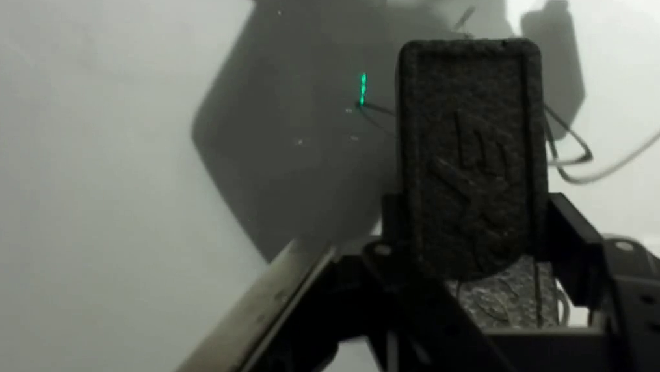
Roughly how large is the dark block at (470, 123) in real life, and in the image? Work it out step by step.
Real size: about 8.1 cm
Endpoints: (467, 39), (477, 279)
Size in pixels = sqrt((477 - 467)^2 + (279 - 39)^2) = 240 px
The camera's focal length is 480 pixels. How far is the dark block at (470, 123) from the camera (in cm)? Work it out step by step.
Distance = focal length * real size / size in pixels = 480 * 8.1 / 240 = 16.2 cm
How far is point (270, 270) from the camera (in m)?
0.113
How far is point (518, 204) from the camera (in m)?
0.155
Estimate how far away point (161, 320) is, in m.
0.246
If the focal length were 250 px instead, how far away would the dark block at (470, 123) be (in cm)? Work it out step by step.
Distance = focal length * real size / size in pixels = 250 * 8.1 / 240 = 8.4 cm
